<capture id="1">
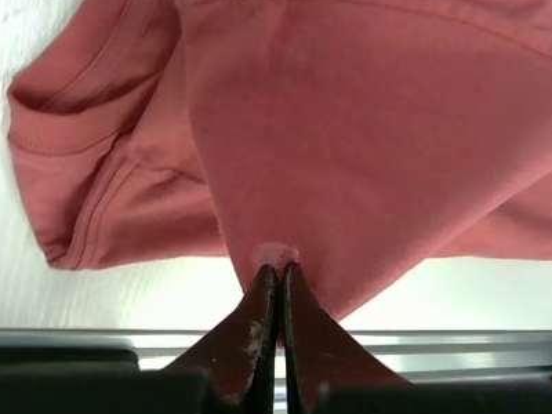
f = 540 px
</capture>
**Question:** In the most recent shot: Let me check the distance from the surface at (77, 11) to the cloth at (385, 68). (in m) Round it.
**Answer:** 0.14 m

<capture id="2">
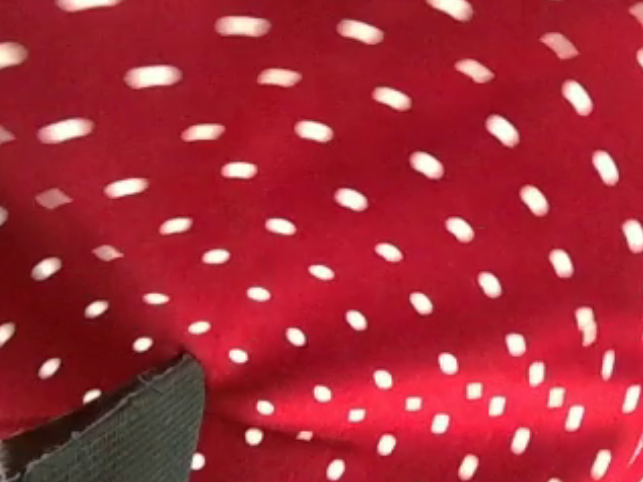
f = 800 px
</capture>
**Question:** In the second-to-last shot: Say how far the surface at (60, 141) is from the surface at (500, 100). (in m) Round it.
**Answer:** 0.21 m

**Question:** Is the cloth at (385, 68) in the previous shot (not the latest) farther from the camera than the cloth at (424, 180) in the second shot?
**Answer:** yep

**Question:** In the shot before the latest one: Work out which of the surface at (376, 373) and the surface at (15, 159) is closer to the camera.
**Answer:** the surface at (376, 373)

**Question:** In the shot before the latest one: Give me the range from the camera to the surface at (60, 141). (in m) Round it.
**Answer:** 0.24 m

